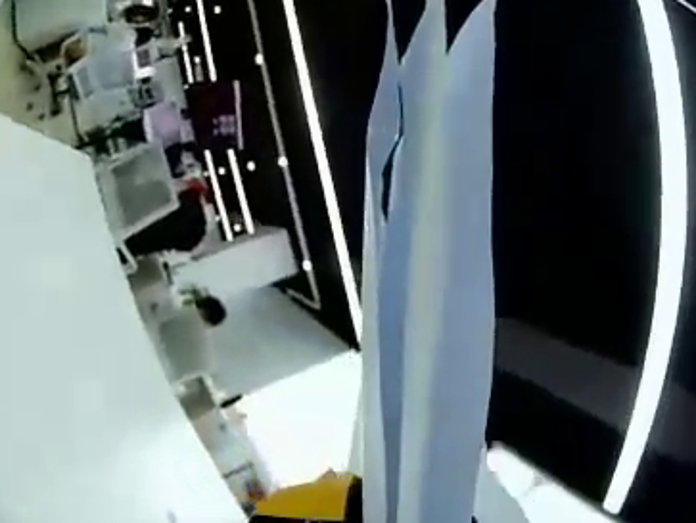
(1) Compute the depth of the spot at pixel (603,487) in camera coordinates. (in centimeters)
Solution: It's 231.0 centimeters away.
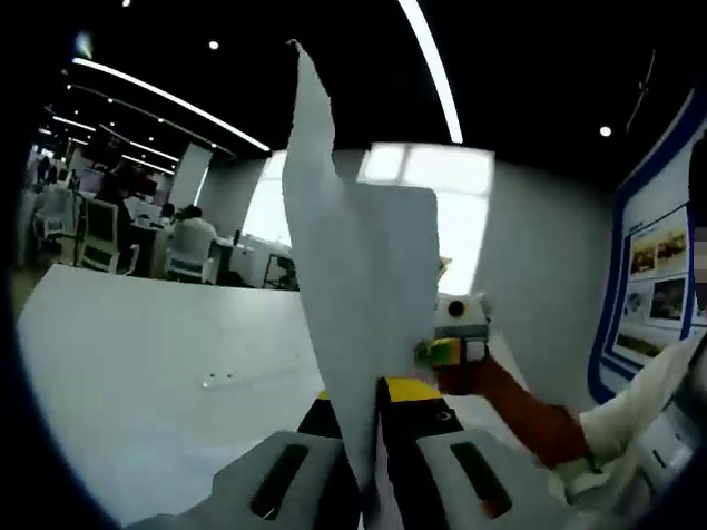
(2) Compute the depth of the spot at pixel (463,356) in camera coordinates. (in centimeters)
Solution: It's 22.3 centimeters away.
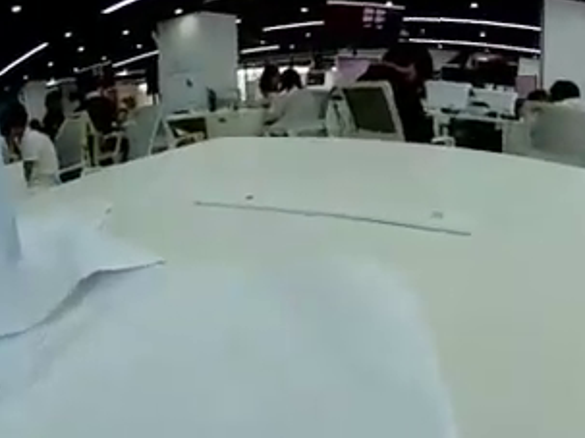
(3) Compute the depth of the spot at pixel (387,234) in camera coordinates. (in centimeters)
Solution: It's 32.3 centimeters away.
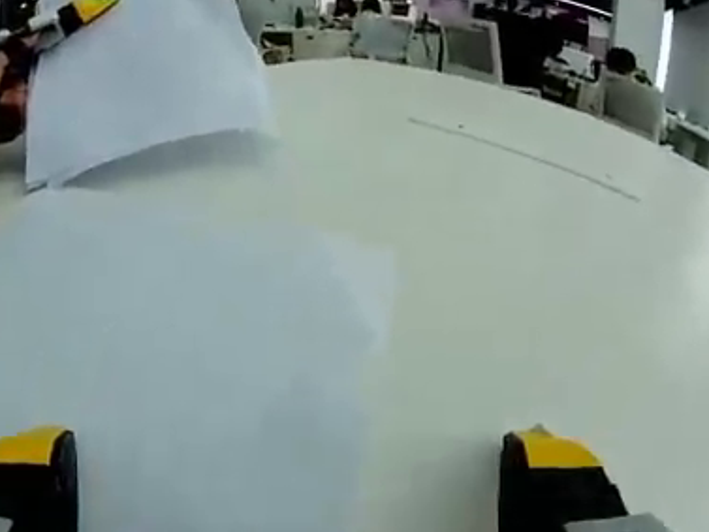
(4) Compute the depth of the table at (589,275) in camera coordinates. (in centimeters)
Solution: It's 21.5 centimeters away.
